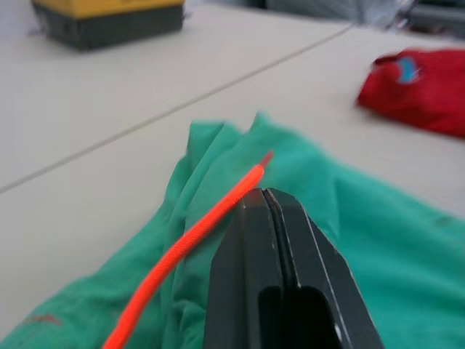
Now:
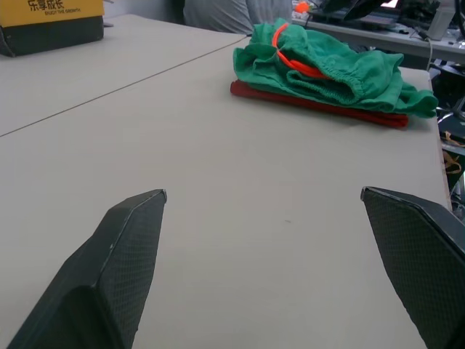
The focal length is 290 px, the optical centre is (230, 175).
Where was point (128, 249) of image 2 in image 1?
on the gripper
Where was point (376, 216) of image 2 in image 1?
on the gripper
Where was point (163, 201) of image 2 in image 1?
on the gripper
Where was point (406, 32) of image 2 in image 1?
out of view
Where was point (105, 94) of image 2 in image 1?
[183, 104]
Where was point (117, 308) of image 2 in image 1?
on the gripper
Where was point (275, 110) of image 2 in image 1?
[431, 138]
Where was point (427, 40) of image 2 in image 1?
out of view
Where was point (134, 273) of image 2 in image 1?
on the gripper
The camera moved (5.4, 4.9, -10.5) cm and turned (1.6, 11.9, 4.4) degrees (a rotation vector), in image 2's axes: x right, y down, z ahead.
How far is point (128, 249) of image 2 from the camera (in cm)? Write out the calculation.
Match in image 1: it moves with the camera, so can't triangulate
Depth by eye ≈ 6.7 cm
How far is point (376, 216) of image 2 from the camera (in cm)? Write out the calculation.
Match in image 1: it moves with the camera, so can't triangulate
Depth by eye ≈ 9.1 cm
